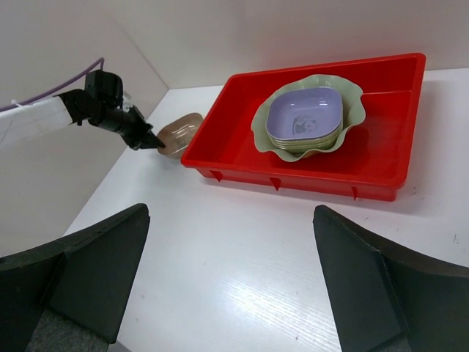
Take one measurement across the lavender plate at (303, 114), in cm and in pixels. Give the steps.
Physical size ~ 14.7 cm
Opposite edges: (267, 119), (342, 109)
Size in the image = sqrt((342 - 267)**2 + (119 - 109)**2) = 76 px
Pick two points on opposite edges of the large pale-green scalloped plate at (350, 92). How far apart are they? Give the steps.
Physical size ~ 21.1 cm
Opposite edges: (253, 131), (361, 103)
Size in the image = sqrt((361 - 253)**2 + (131 - 103)**2) = 112 px
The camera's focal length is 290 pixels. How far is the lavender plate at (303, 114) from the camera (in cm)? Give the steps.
Distance = focal length * physical size / size in the image = 290 * 14.7 / 76 = 56.1 cm
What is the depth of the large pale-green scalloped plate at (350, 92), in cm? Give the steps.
Distance = focal length * physical size / size in the image = 290 * 21.1 / 112 = 54.6 cm
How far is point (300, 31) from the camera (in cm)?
62.5
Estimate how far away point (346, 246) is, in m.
0.102
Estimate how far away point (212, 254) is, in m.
0.545
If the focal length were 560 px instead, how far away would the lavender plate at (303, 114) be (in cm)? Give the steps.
Distance = focal length * physical size / size in the image = 560 * 14.7 / 76 = 108.3 cm
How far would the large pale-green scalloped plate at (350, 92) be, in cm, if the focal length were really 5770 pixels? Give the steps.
Distance = focal length * physical size / size in the image = 5770 * 21.1 / 112 = 1087.0 cm
